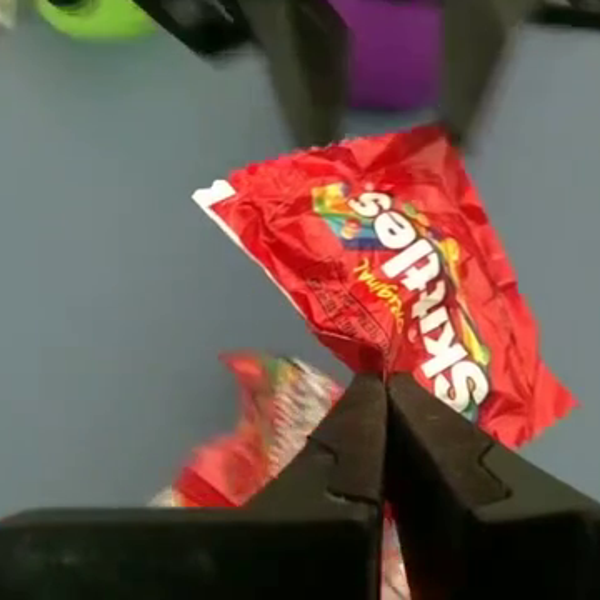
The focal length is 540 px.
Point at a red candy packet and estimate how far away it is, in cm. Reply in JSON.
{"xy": [355, 215], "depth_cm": 13.0}
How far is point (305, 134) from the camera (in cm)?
14.6
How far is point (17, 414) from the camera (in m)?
0.23
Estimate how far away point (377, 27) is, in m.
0.30
